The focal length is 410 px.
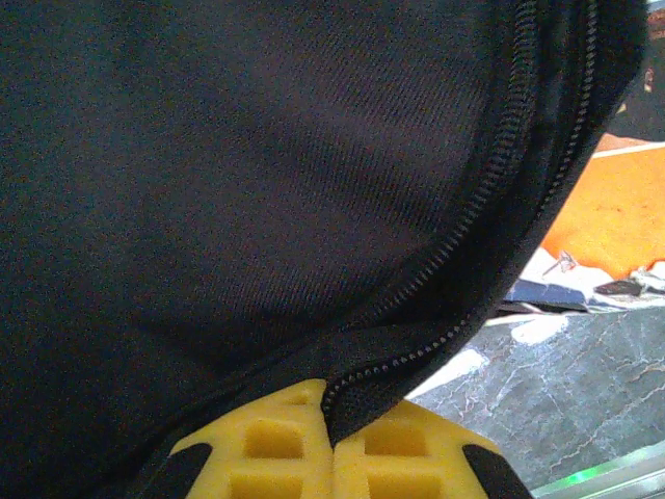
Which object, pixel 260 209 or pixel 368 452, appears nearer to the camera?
pixel 368 452

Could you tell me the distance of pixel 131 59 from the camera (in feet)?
0.479

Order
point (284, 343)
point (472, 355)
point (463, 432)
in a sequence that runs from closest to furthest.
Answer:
point (463, 432), point (284, 343), point (472, 355)

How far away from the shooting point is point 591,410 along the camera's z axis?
18.1 cm

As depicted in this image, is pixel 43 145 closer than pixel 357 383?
No

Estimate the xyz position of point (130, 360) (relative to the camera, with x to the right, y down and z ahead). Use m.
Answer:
(-0.077, 0.042, 0.150)

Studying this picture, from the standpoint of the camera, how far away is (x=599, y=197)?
0.158m

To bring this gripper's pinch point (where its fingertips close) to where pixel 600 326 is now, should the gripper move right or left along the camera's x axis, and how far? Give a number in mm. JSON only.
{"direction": "right", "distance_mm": 114}

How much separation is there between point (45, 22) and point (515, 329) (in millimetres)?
223

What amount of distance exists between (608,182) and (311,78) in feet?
0.396

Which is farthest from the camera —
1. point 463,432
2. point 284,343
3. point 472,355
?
point 472,355

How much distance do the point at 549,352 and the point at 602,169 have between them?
8.1 cm

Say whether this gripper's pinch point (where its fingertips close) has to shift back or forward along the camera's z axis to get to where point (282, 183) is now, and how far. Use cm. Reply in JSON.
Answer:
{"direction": "forward", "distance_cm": 4.4}

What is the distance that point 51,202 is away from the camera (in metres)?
0.154

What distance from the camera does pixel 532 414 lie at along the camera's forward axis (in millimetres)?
185

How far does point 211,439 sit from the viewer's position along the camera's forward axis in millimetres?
65

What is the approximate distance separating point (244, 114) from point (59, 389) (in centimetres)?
12.3

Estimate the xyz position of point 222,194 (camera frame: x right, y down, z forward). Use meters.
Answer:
(-0.040, -0.018, 0.143)

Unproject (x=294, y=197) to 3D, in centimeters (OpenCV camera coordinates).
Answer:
(-1.4, -1.6, 13.7)

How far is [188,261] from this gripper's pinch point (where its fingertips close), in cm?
7.9

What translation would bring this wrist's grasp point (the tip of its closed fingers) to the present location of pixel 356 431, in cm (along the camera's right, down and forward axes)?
(0.3, -0.4, -2.5)

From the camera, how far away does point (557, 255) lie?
16.1 cm

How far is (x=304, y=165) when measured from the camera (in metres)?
0.134

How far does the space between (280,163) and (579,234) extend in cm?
12.0

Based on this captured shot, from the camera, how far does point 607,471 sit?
18.4 cm

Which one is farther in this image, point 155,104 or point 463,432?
point 155,104

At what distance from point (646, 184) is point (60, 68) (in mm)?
227
